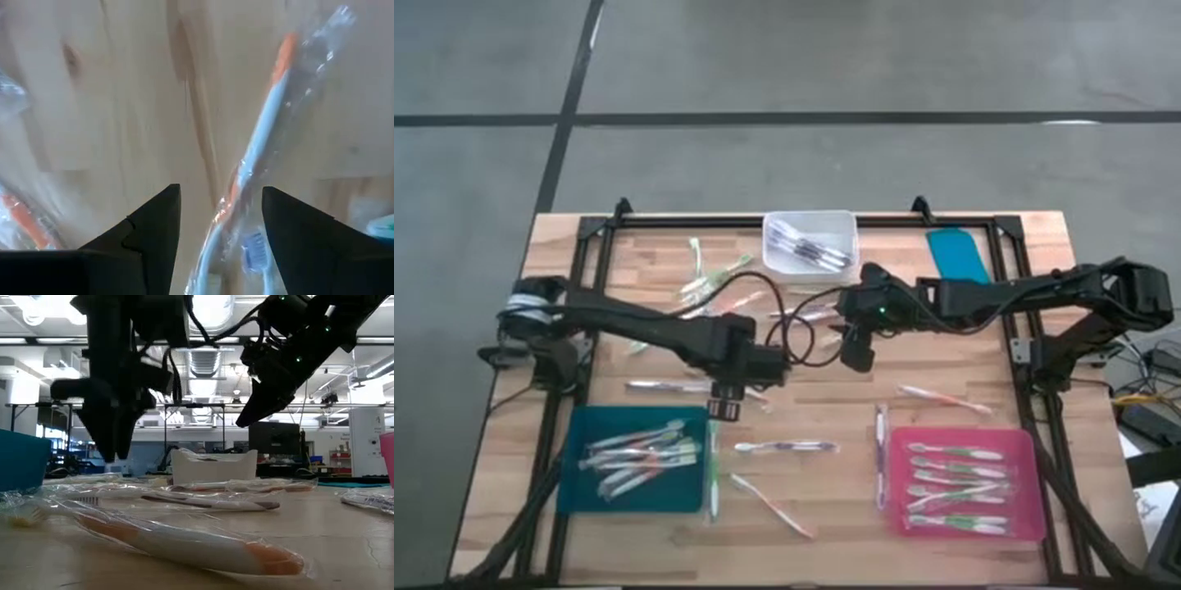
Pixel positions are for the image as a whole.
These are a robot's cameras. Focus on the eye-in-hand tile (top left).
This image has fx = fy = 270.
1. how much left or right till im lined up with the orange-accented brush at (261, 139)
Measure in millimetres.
Right 25 mm.
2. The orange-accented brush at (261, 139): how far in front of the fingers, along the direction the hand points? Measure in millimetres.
42 mm.
